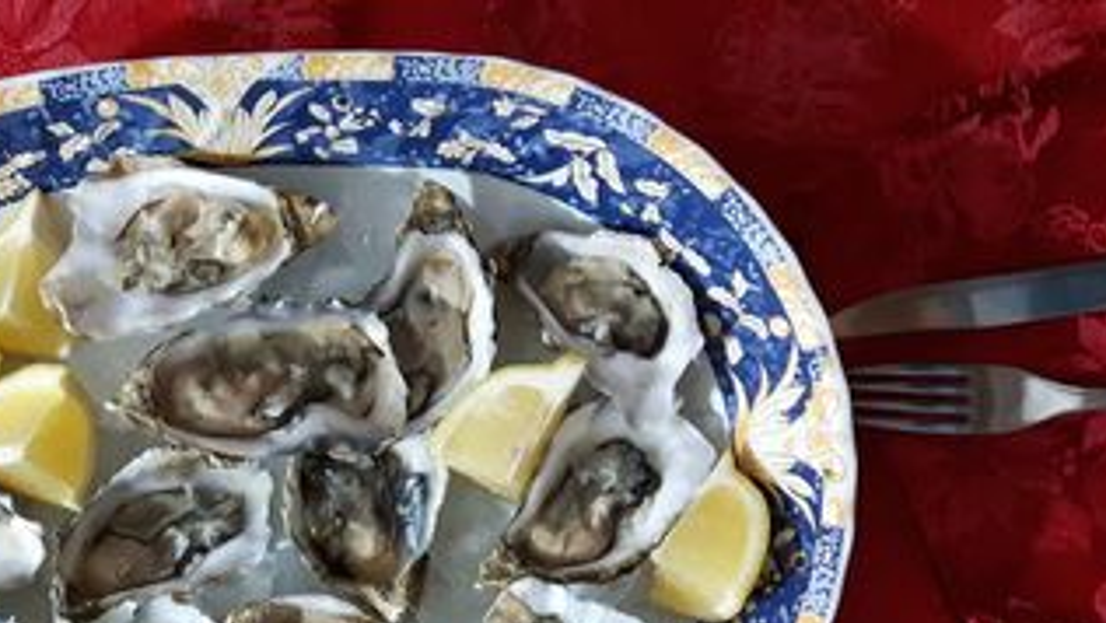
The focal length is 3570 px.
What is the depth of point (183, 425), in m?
1.222
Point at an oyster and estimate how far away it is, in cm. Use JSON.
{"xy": [271, 383], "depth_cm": 123.4}
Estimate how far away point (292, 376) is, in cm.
122.9
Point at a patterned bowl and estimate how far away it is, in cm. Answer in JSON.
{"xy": [260, 127], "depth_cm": 119.3}
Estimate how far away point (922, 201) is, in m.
1.212
